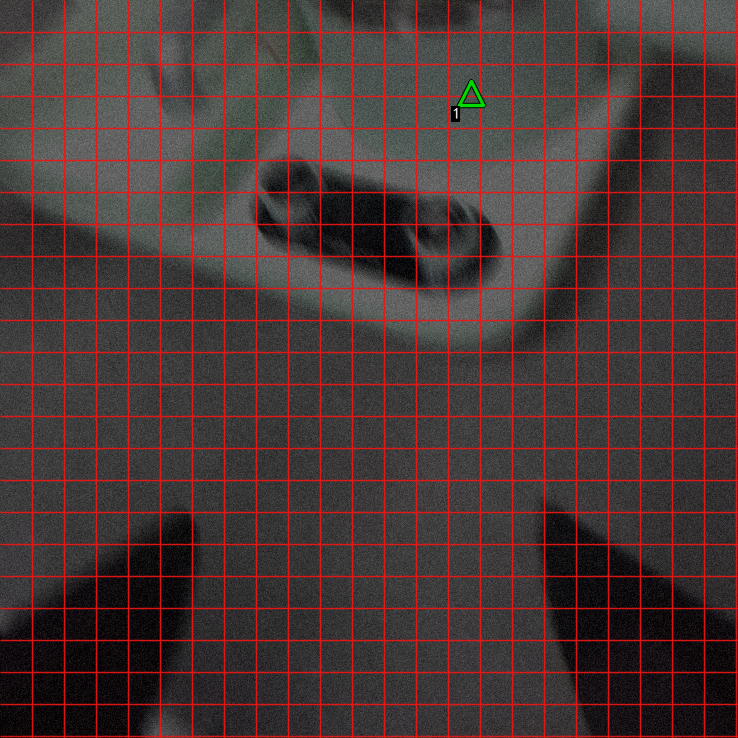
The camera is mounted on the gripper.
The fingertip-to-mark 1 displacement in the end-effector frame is 0.049 m right, 0.074 m up and 0.245 m forward.
